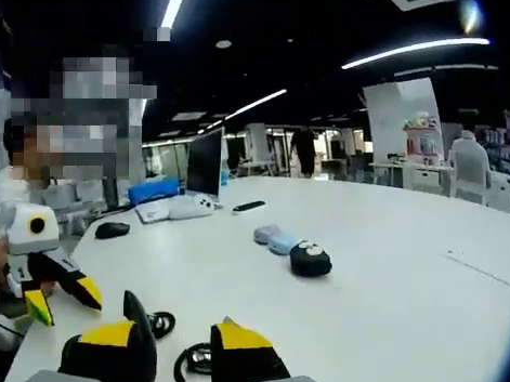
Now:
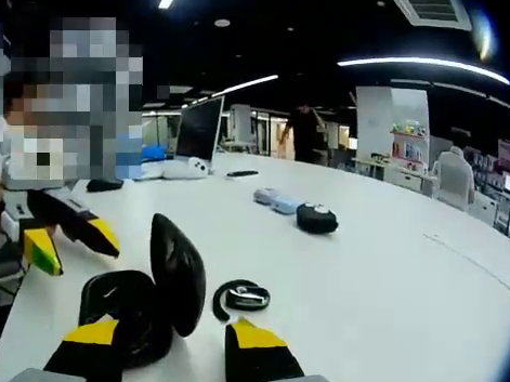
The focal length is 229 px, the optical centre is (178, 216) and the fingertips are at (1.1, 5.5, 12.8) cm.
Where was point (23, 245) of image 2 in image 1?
[25, 301]
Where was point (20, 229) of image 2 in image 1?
[21, 290]
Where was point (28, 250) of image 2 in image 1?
[29, 306]
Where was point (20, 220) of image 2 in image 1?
[21, 282]
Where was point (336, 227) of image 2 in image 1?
[330, 269]
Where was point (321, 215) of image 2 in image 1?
[313, 257]
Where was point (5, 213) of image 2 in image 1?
[10, 275]
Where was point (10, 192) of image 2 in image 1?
[12, 256]
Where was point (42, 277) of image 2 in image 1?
[41, 327]
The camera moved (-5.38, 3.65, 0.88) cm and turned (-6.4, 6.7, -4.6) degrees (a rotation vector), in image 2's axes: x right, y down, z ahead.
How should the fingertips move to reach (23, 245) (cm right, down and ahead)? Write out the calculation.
Same point in image 1: (25, 301)
Lens distortion: too large to triangulate
Depth by eye ~ 17.4 cm
Right of the camera ~ -14.2 cm
Down from the camera ~ 2.7 cm
From the fingertips = (right, down, depth) - fingertips = (-14.2, 2.7, 17.4) - (1.1, 5.5, 12.8) = (-15.3, -2.8, 4.6) cm
If I closed now, would that point be between the fingertips? no
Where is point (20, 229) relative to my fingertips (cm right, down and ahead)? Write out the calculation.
Same point in image 1: (21, 290)
Lens distortion: too large to triangulate
Depth by eye ~ 17.2 cm
Right of the camera ~ -14.4 cm
Down from the camera ~ 1.3 cm
From the fingertips = (right, down, depth) - fingertips = (-14.4, 1.3, 17.2) - (1.1, 5.5, 12.8) = (-15.5, -4.2, 4.4) cm
If I closed now, would that point be between the fingertips? no
